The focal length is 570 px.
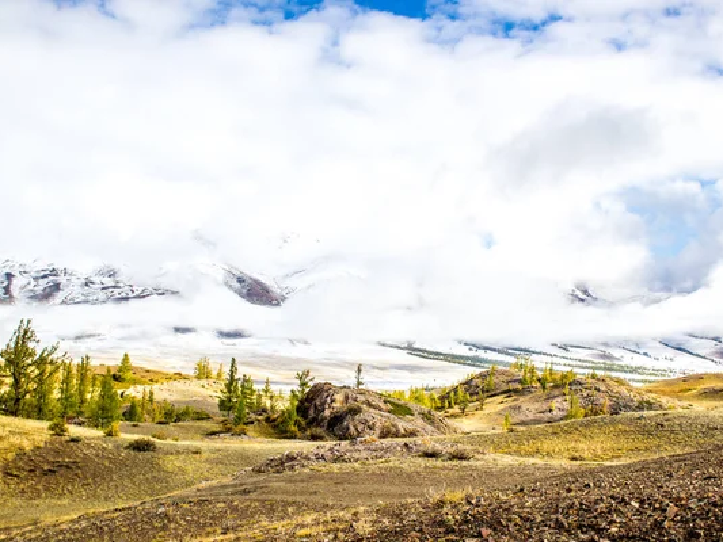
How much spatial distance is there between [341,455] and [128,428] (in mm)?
42156

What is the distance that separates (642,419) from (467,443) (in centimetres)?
1760

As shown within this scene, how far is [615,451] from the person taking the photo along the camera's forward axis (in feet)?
144

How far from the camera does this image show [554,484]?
19191 mm

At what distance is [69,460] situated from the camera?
39830mm

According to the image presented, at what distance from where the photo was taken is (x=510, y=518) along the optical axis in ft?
43.8

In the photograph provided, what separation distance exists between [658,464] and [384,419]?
5869cm

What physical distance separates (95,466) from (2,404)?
3991 cm

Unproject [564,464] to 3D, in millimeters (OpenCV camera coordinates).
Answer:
(12259, 11653, 33777)

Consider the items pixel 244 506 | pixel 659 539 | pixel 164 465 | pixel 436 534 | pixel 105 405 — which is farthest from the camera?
pixel 105 405

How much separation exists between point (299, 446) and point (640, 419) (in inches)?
1321

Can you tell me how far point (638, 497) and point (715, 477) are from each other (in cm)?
354

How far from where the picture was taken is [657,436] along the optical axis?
4733 centimetres

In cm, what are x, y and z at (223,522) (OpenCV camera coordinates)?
(-513, 936, 2111)

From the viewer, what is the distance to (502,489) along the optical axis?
1985cm

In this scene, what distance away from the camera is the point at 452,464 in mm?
32890

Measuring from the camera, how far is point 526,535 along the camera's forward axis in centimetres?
1190

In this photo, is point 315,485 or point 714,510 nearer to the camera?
point 714,510

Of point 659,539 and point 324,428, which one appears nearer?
point 659,539

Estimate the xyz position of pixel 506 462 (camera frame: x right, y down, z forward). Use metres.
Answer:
(8.67, 11.47, 33.54)

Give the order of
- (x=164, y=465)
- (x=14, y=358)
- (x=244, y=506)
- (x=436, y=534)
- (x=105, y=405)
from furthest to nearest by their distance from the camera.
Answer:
(x=105, y=405), (x=14, y=358), (x=164, y=465), (x=244, y=506), (x=436, y=534)

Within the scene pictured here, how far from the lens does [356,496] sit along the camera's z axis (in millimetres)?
23942

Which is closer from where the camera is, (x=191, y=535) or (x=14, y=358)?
(x=191, y=535)
